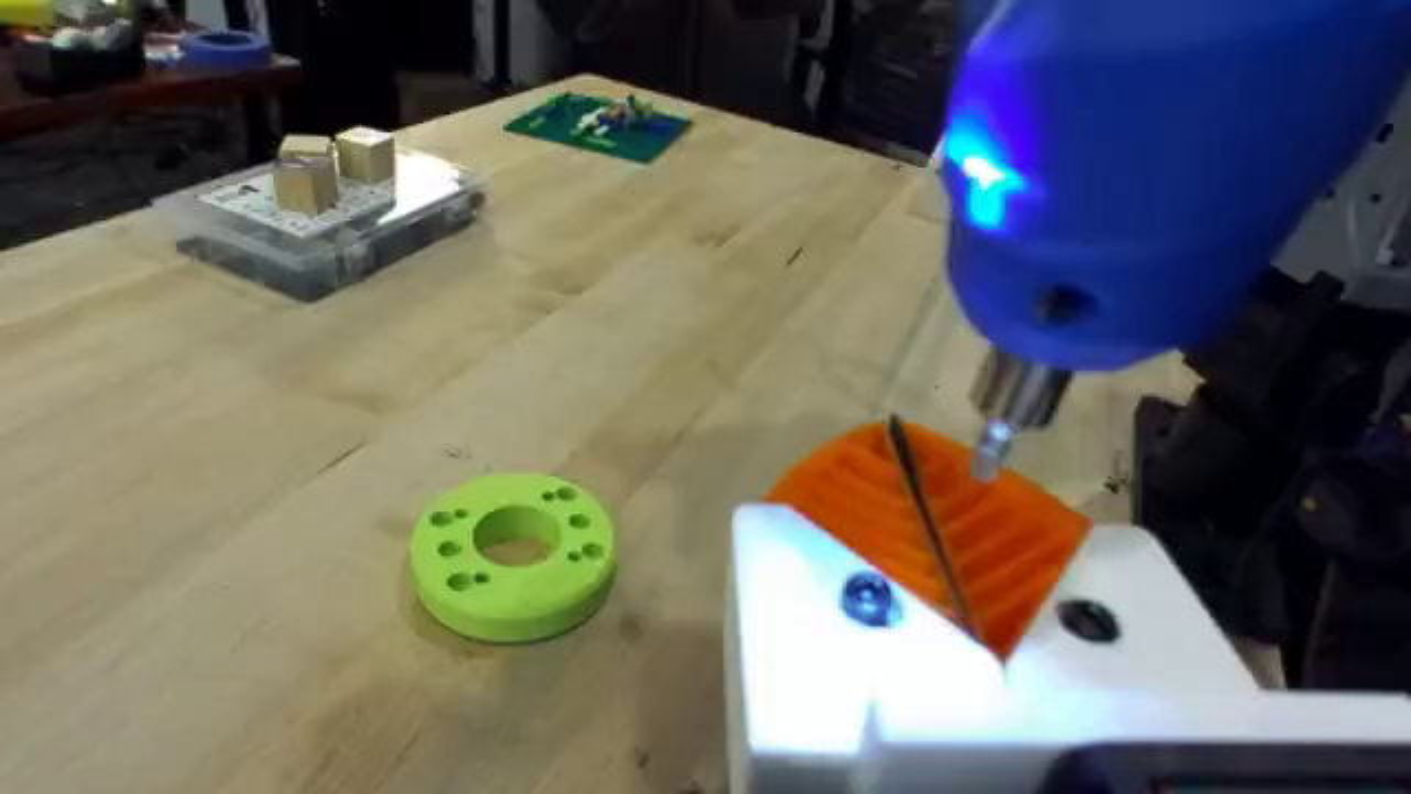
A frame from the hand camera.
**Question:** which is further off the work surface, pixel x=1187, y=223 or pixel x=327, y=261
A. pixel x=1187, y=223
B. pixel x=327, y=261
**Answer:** A

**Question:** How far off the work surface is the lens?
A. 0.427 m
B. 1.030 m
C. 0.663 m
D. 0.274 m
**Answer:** D

